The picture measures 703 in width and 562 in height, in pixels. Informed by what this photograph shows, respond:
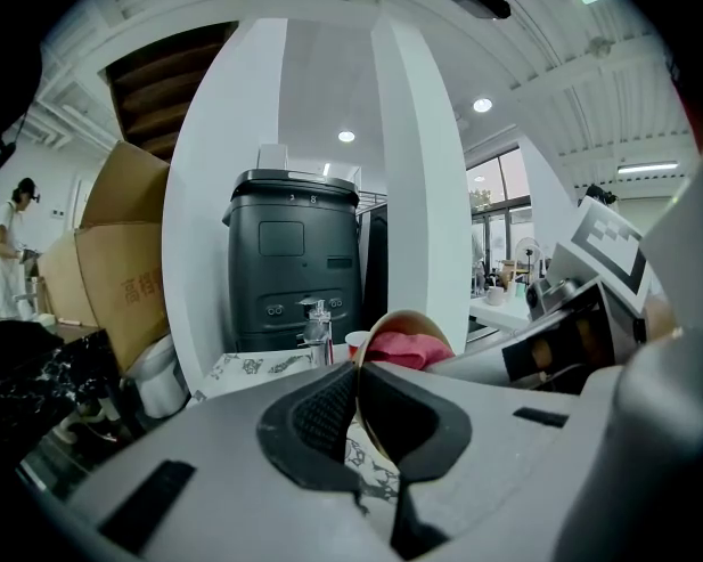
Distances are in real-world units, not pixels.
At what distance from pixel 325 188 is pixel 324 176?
0.164 feet

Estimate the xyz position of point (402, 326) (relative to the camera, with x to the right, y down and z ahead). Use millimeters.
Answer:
(46, 41, 148)

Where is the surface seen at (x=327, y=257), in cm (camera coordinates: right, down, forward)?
(-9.3, -9.3, 65.7)

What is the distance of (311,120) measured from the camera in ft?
10.24

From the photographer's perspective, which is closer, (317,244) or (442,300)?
(442,300)

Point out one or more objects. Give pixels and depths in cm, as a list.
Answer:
- tan round bowl [409,318]: 14.6 cm

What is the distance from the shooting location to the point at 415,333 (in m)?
0.15

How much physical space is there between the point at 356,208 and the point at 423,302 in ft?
1.73

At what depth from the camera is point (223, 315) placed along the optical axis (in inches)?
29.94

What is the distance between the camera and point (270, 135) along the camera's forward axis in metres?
1.73

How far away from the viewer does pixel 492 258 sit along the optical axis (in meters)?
4.76

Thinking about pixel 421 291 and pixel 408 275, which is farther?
pixel 408 275

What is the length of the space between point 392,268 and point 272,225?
472 mm

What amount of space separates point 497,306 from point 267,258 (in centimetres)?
104.4

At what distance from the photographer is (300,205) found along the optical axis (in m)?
0.59

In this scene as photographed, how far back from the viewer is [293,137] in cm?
354.4

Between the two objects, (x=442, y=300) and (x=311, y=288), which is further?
(x=311, y=288)

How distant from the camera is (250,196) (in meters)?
0.52
